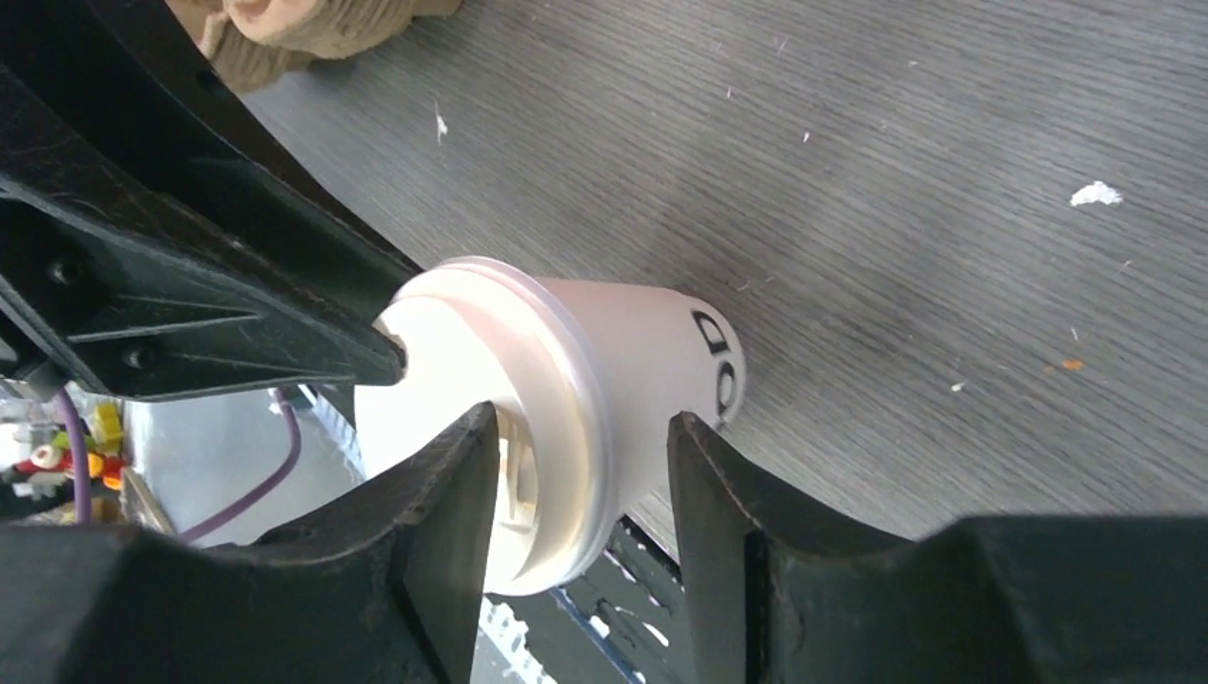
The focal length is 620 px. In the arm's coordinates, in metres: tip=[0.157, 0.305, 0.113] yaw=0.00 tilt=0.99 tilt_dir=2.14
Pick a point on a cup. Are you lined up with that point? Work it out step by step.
Cup: pixel (593, 356)
Where the gripper would land if lowered vertically: (584, 424)
Error right in the picture ≈ 0.005 m
Error up in the picture ≈ 0.017 m
Picture right, in the arm's axes = (cos(yaw), sin(yaw)) = (cos(0.00), sin(0.00)) = (1.000, 0.000)
Picture up, in the arm's axes = (-sin(yaw), cos(yaw)) = (0.000, 1.000)
Move = error right × picture right + error up × picture up = 0.005 × (1.000, 0.000) + 0.017 × (0.000, 1.000) = (0.005, 0.017) m
Goal = tip + move = (0.157, 0.305) + (0.005, 0.017) = (0.162, 0.322) m
Length of the move = √(0.005² + 0.017²) = 0.018 m
Lined up (within 0.02 m)? 0.018 < 0.02, so yes
